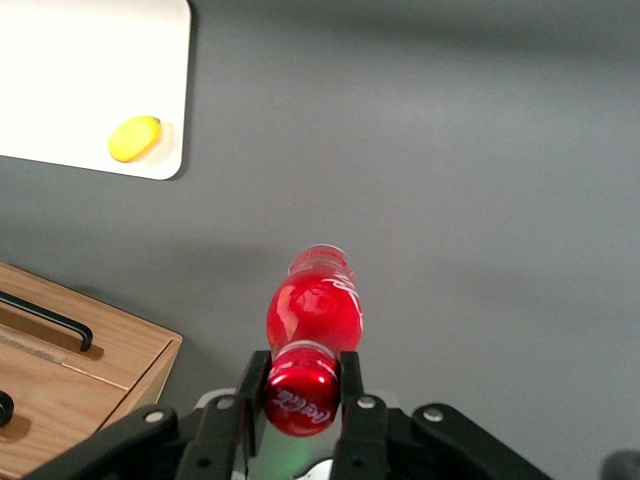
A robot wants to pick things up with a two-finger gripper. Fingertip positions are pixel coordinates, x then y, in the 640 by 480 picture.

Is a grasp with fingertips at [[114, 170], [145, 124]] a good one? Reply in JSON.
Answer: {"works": false, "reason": "finger_hits_object"}

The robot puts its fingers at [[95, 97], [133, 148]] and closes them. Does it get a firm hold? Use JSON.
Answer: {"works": false, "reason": "finger_hits_object"}

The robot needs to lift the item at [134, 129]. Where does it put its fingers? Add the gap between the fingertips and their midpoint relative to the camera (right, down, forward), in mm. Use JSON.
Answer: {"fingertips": [[126, 116], [157, 157]], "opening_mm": 70, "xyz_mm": [-269, -153, 565]}

